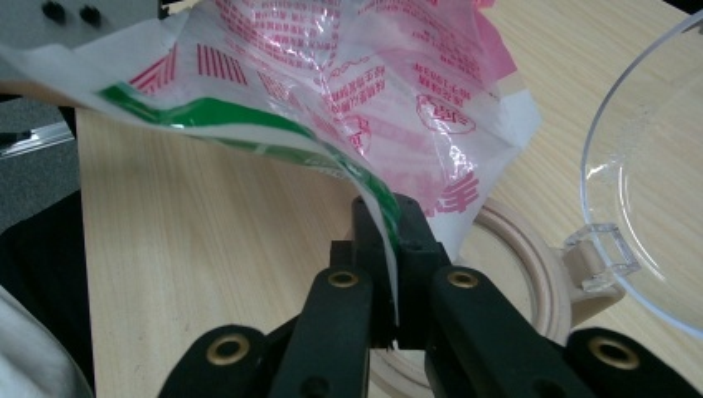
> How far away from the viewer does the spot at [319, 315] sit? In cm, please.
6 centimetres, roughly.
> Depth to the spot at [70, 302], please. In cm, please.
Approximately 30 centimetres.
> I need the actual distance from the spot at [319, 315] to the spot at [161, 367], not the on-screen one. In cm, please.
Approximately 18 centimetres.
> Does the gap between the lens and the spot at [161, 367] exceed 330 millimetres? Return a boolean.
false
